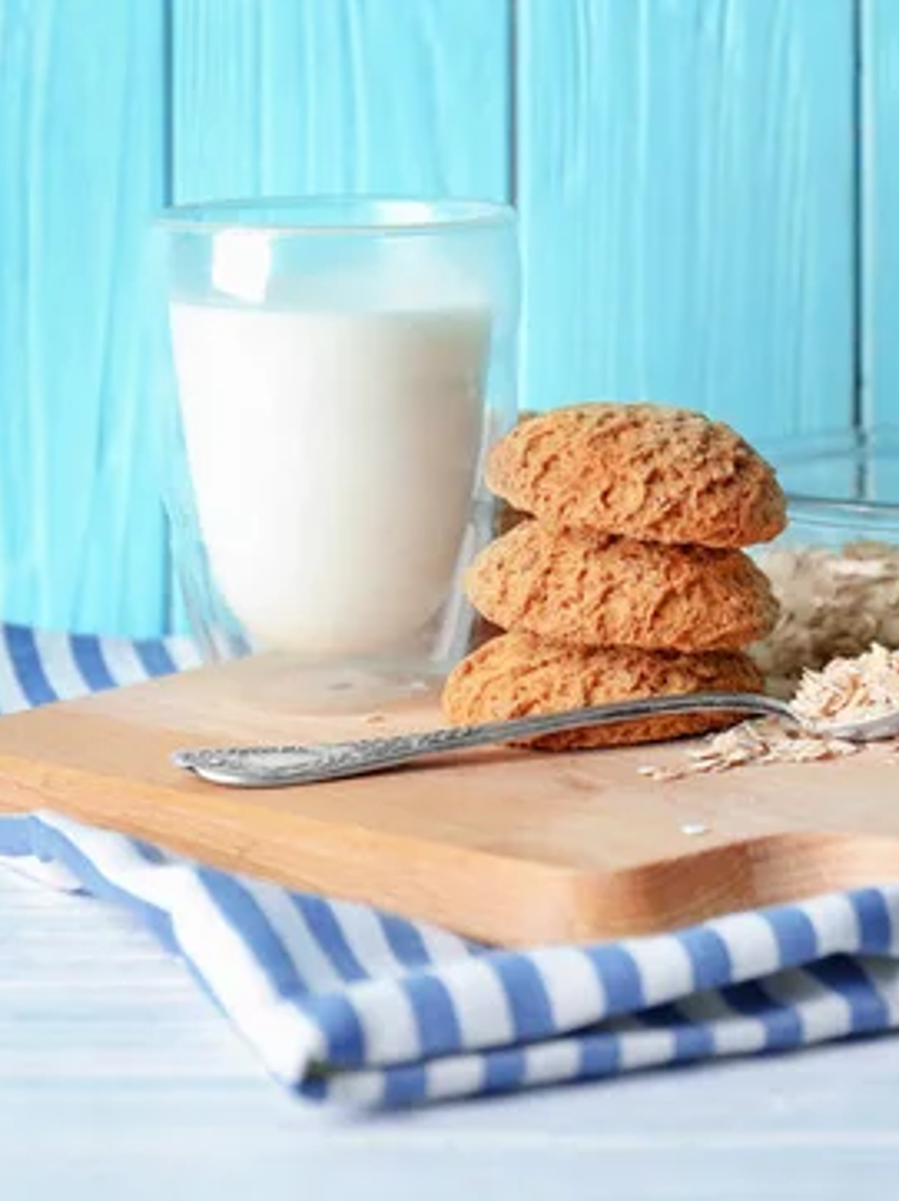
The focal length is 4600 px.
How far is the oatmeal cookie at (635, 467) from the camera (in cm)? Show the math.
Edge pixels: (485, 461), (785, 500)
Actual size ≈ 7.0 cm
Size in the image = √((785 − 485)² + (500 − 461)²) = 303 px
Depth = focal length × actual size ÷ size in the image = 4600 × 7.0 ÷ 303 = 106.3 cm
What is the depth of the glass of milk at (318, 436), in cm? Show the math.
Edge pixels: (336, 198), (336, 661)
Actual size ≈ 11.2 cm
Size in the image = 661 − 198 = 463 px
Depth = focal length × actual size ÷ size in the image = 4600 × 11.2 ÷ 463 = 111.3 cm
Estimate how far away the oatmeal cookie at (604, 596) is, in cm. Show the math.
Edge pixels: (470, 572), (777, 616)
Actual size ≈ 7.1 cm
Size in the image = √((777 − 470)² + (616 − 572)²) = 310 px
Depth = focal length × actual size ÷ size in the image = 4600 × 7.1 ÷ 310 = 105.4 cm
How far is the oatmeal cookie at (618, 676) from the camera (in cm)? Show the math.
Edge pixels: (452, 668), (762, 692)
Actual size ≈ 7.2 cm
Size in the image = √((762 − 452)² + (692 − 668)²) = 311 px
Depth = focal length × actual size ÷ size in the image = 4600 × 7.2 ÷ 311 = 106.5 cm
